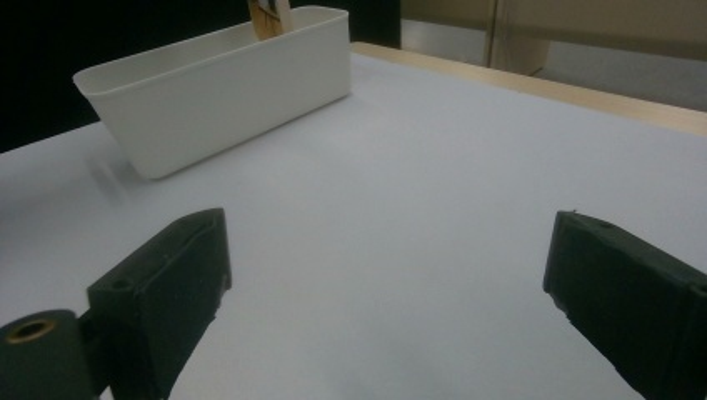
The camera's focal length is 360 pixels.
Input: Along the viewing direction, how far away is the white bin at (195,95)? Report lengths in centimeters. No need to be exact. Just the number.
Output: 34
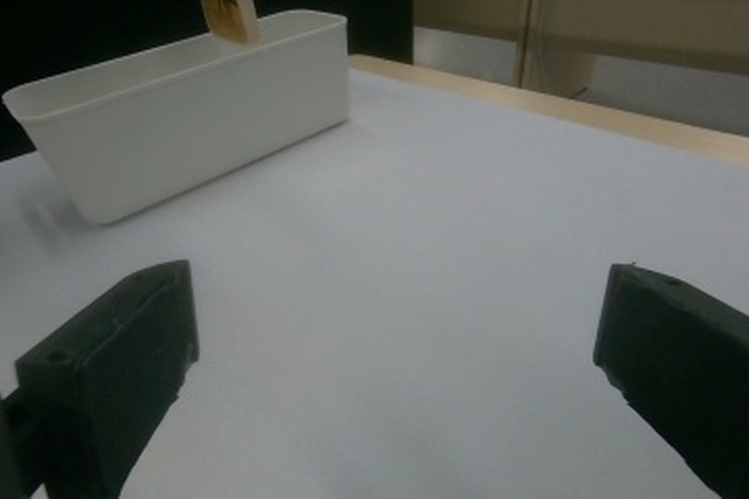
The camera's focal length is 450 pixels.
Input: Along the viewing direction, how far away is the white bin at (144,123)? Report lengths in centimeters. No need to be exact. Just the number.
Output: 34
